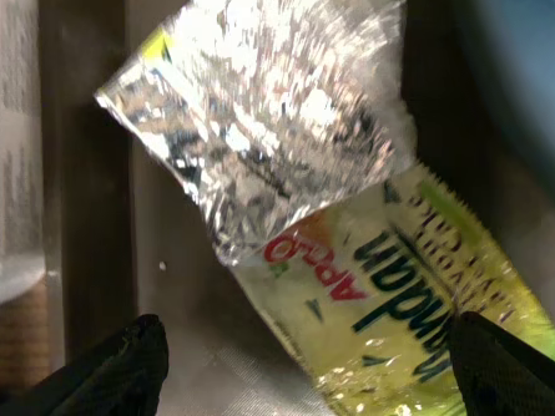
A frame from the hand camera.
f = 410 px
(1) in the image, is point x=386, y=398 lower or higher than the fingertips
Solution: Lower.
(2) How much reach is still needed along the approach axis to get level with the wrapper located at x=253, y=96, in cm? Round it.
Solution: 3 cm.
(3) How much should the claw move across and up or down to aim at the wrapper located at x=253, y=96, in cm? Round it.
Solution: 1 cm left, then 5 cm up.
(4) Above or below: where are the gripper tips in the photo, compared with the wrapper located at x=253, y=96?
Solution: Below.
